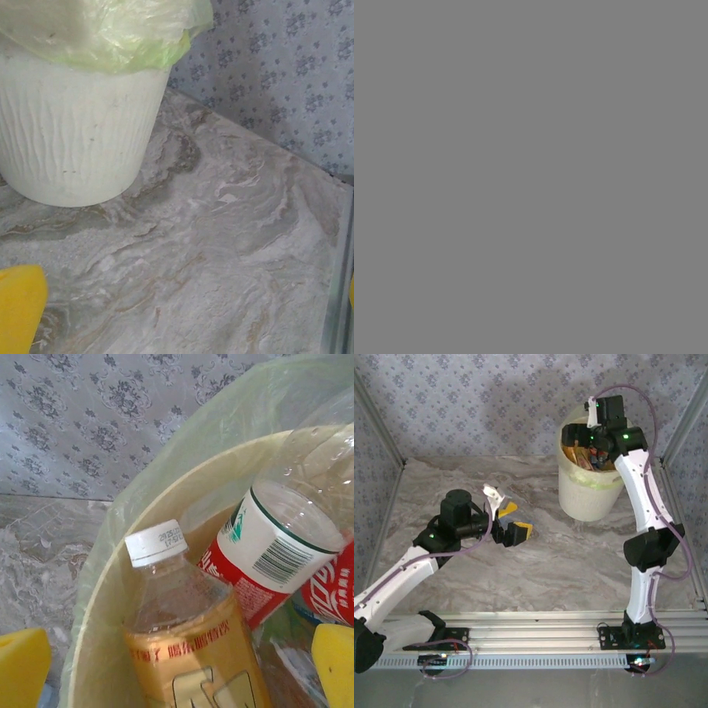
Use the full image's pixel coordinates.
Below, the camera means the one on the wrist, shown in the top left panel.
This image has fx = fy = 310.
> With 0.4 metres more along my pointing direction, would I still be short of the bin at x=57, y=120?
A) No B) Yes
A
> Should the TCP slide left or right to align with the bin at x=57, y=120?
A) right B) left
B
